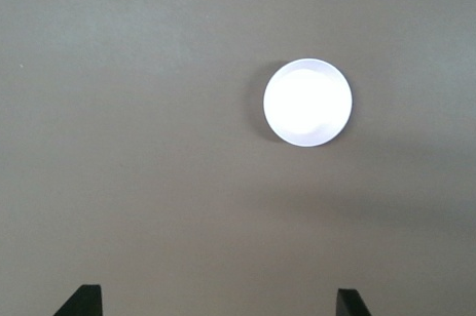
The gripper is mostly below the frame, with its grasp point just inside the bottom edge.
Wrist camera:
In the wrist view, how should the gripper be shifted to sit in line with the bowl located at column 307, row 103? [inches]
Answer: right by 4.0 inches / up by 4.3 inches
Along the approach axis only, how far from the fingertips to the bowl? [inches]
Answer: 16.6 inches
